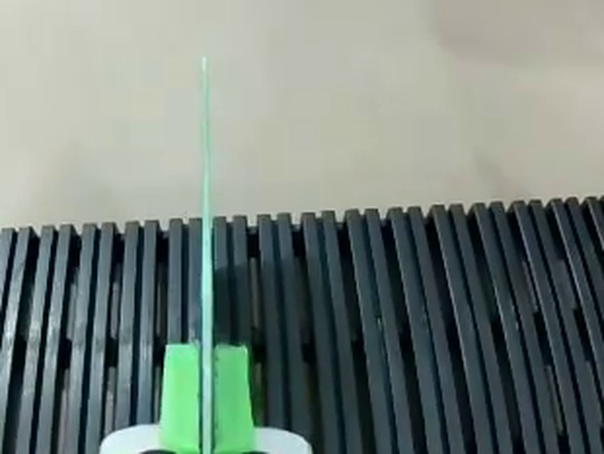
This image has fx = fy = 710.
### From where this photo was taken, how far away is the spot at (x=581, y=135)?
0.30 meters

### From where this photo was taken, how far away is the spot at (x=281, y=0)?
0.34 meters

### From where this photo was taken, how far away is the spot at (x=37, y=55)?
0.32 meters

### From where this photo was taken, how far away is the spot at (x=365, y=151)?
0.29 meters

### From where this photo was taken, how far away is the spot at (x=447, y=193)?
0.28 meters

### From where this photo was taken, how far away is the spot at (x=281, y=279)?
0.24 meters

